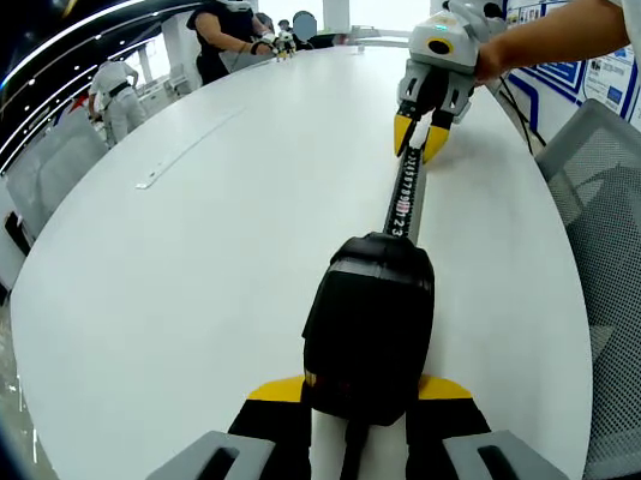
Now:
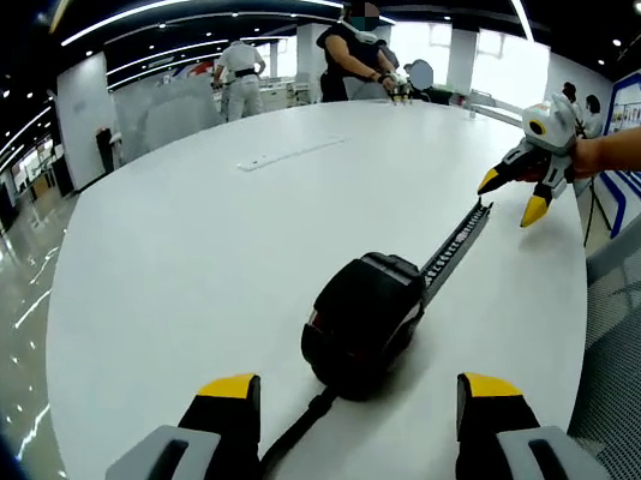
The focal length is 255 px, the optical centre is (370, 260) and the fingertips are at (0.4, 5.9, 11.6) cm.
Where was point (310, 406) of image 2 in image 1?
[347, 441]
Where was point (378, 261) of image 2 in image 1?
[365, 259]
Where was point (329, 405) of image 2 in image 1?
[366, 433]
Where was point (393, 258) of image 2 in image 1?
[373, 243]
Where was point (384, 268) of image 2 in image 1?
[379, 268]
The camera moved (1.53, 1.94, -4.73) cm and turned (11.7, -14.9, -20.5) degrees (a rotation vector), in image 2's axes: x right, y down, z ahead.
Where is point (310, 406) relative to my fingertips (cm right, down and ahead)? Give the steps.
Match in image 1: (347, 441)
Lens distortion: too large to triangulate
Depth by eye ~ 14.6 cm
Right of the camera ~ -4.0 cm
Down from the camera ~ 9.7 cm
Offset = (right, down, depth) - fingertips = (-4.0, 9.7, 14.6) - (0.4, 5.9, 11.6) = (-4.4, 3.8, 3.0) cm
Between the fingers? no
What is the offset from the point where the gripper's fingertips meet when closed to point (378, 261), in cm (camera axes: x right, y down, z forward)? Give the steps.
Match in image 1: (365, 259)
Lens distortion: small
With the camera's turn undone = (365, 259) rotated by (-11.7, 14.9, 20.5) degrees = (423, 322)
Shift in y = 322 - 261 = 61 px
Pixels from centre = 322 - 260 = 62 px
Depth = (focal length * move down - pixels from centre * move ahead) / shift = (255 * 1.94 - 62 * (-4.73)) / 61 = (494.7 - (-293.26)) / 61 = 787.96 / 61 = 12.9 cm
Right of the camera = (x - centre x) * depth / focal length = (378 - 370) * 12.9 / 255 = 0.4 cm
Down from the camera = (y - centre y) * depth / focal length = (261 - 260) * 12.9 / 255 = 0.1 cm
Offset = (right, down, depth) - fingertips = (0.4, 0.1, 12.9) - (0.4, 5.9, 11.6) = (0.0, -5.8, 1.3) cm
Between the fingers? no
